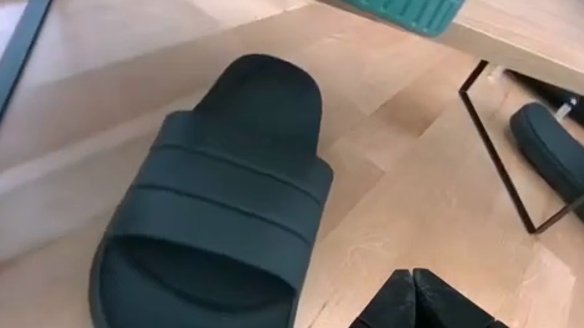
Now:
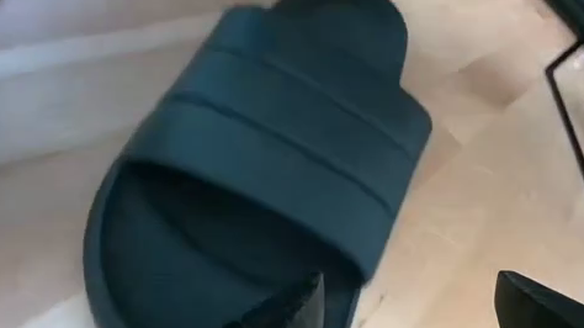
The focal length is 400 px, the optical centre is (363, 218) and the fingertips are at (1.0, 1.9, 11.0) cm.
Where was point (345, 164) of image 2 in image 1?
[267, 213]
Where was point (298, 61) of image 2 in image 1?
[223, 145]
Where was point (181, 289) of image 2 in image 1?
[160, 320]
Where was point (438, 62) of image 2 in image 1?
[359, 105]
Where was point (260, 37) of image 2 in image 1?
[194, 133]
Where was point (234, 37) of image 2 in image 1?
[174, 136]
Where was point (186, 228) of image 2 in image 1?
[161, 278]
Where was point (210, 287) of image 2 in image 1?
[181, 316]
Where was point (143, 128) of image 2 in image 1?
[118, 213]
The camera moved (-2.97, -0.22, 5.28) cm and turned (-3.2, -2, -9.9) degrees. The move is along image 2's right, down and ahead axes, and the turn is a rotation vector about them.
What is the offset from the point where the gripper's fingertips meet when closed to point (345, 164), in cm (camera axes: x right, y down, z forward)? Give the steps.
Same point in image 1: (267, 213)
Lens distortion: small
Without the rotation = (267, 213) rotated by (3.2, 2, 9.9) degrees = (285, 176)
Shift in x = 285 − 345 = -60 px
Pixels from centre = 285 − 363 = -78 px
Depth = (focal length × move right − pixels from centre × move ahead) / shift = (400 × (-2.97) − (-78) × 5.28) / (-60) = (-1188 − (-411.84)) / (-60) = -776.16 / (-60) = 12.9 cm
Right of the camera = (x − centre x) × depth / focal length = (345 − 363) × 12.9 / 400 = -0.6 cm
Down from the camera = (y − centre y) × depth / focal length = (164 − 218) × 12.9 / 400 = -1.7 cm
From the fingertips = (right, down, depth) − fingertips = (-0.6, -1.7, 12.9) − (1.0, 1.9, 11.0) = (-1.6, -3.6, 1.9) cm
If I closed now, would that point be between the fingertips? no
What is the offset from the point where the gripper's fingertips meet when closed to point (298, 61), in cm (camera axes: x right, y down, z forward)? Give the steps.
Same point in image 1: (223, 145)
Lens distortion: small
Without the rotation = (223, 145) rotated by (3.2, 2, 9.9) degrees = (253, 101)
Shift in x = 253 − 298 = -45 px
Pixels from centre = 253 − 363 = -110 px
Depth = (focal length × move right − pixels from centre × move ahead) / shift = (400 × (-2.97) − (-110) × 5.28) / (-45) = (-1188 − (-580.8)) / (-45) = -607.2 / (-45) = 13.5 cm
Right of the camera = (x − centre x) × depth / focal length = (298 − 363) × 13.5 / 400 = -2.2 cm
Down from the camera = (y − centre y) × depth / focal length = (61 − 218) × 13.5 / 400 = -5.3 cm
From the fingertips = (right, down, depth) − fingertips = (-2.2, -5.3, 13.5) − (1.0, 1.9, 11.0) = (-3.2, -7.2, 2.5) cm
If I closed now, would that point be between the fingertips? no
